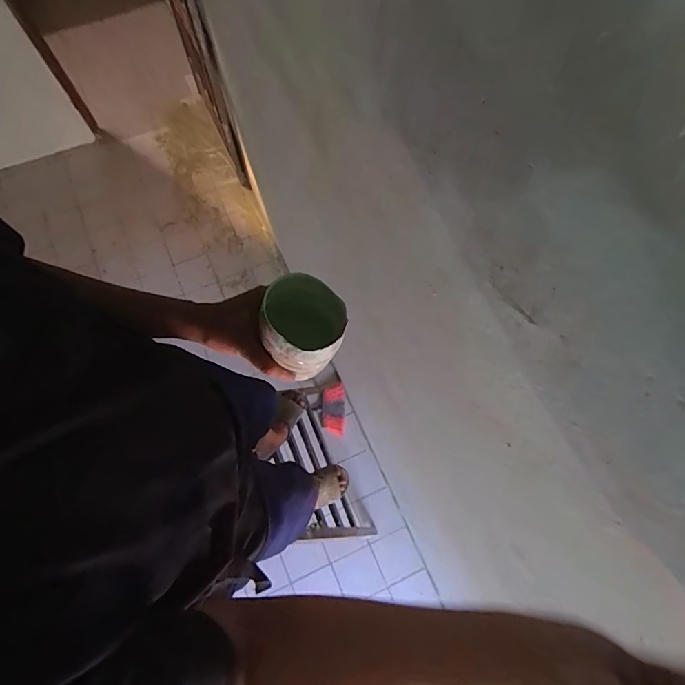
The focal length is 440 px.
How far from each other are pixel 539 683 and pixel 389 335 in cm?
86.1

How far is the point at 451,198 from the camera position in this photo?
1.941 feet

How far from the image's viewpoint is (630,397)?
414mm

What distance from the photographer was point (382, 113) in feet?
2.256

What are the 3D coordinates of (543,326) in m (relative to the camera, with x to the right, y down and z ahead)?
(0.227, -0.017, 0.502)

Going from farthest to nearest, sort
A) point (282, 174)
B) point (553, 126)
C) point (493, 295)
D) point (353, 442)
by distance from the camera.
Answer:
1. point (353, 442)
2. point (282, 174)
3. point (493, 295)
4. point (553, 126)

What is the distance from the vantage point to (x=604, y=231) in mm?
363

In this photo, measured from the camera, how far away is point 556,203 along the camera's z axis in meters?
0.399

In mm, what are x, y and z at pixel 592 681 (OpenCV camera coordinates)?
(180, 245, 321)

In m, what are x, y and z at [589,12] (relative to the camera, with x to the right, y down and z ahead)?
(0.168, -0.224, 0.302)

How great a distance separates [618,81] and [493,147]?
15.7 centimetres

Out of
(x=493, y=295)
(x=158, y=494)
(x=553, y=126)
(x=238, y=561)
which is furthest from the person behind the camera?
(x=493, y=295)

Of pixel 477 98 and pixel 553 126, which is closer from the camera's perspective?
pixel 553 126

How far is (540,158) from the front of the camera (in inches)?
15.66

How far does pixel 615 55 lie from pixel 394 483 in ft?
7.385

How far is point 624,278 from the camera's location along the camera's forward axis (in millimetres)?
359

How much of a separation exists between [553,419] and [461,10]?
45.9 cm

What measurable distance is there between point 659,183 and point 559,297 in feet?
0.521

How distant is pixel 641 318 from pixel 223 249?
8.892 ft

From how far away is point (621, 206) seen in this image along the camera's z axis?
340mm

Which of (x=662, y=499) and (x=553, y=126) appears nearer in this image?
(x=553, y=126)

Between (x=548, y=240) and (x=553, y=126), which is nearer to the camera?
(x=553, y=126)

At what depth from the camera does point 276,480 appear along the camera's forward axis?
833 millimetres
